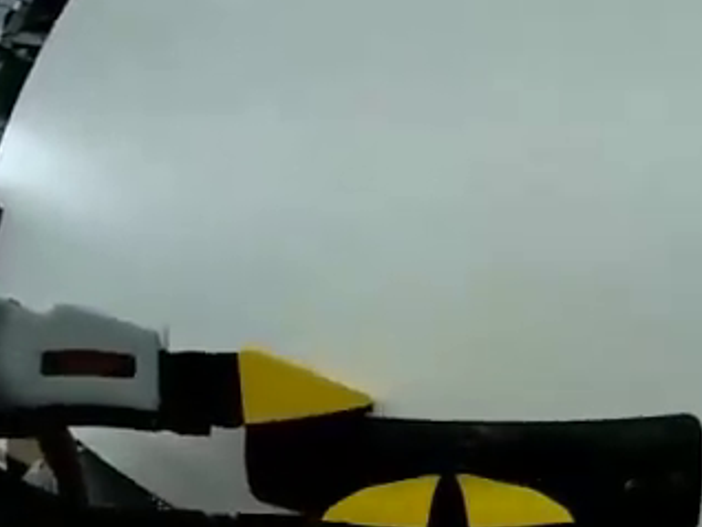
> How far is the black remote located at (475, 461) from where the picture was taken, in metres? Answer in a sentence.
The distance between the lens and the black remote located at (475, 461) is 0.130 metres.
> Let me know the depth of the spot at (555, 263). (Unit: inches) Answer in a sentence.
The spot at (555, 263) has a depth from the camera of 5.4 inches.
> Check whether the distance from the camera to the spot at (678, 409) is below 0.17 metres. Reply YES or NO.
YES
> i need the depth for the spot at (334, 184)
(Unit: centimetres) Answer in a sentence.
The camera sees the spot at (334, 184) at a depth of 19.1 centimetres.
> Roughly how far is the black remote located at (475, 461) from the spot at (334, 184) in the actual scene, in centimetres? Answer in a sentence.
The direct distance between the black remote located at (475, 461) and the spot at (334, 184) works out to 12.0 centimetres.
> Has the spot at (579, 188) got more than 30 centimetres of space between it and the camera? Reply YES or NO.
NO
